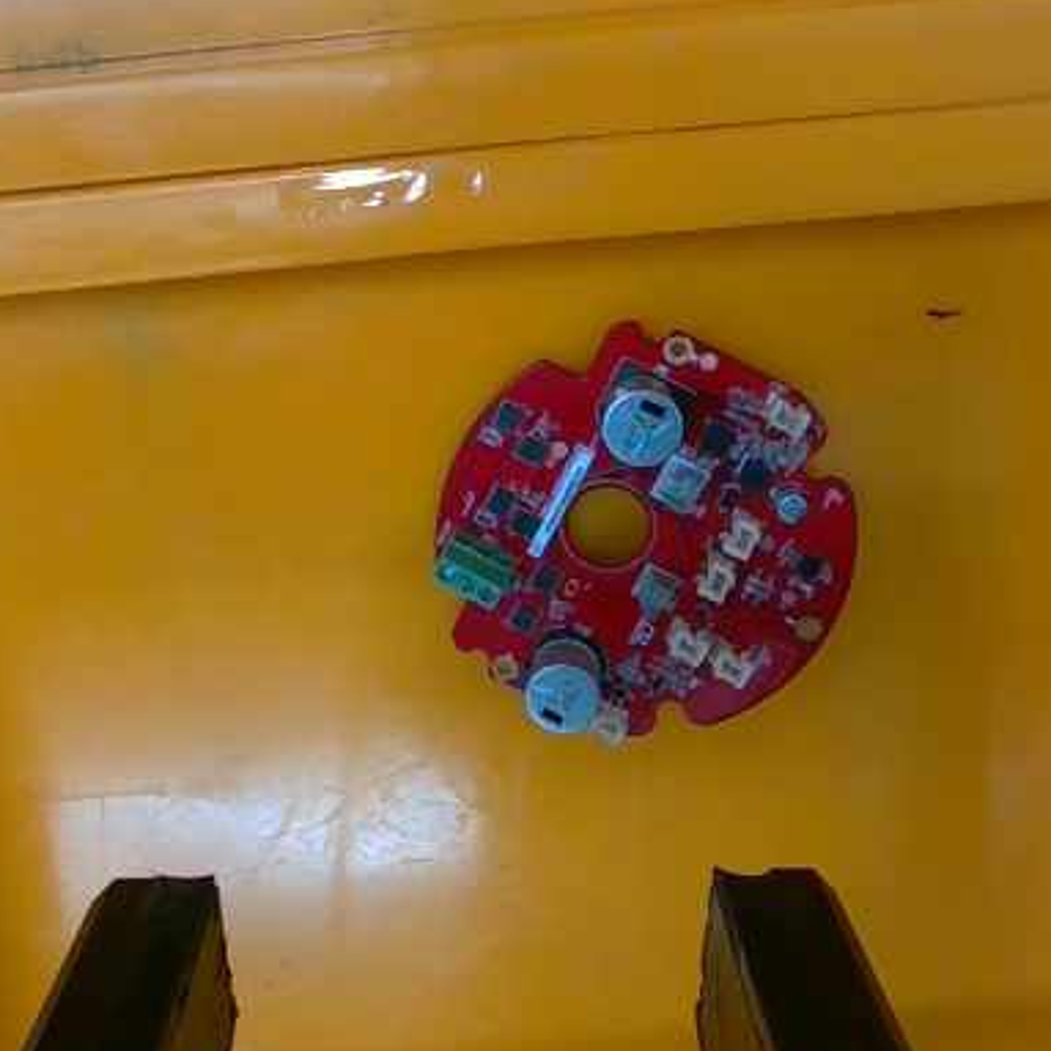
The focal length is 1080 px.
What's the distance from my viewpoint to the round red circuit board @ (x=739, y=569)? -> 24 cm
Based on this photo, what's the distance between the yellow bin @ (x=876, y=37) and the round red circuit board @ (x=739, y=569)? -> 12 cm
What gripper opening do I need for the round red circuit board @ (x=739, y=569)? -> 9 cm
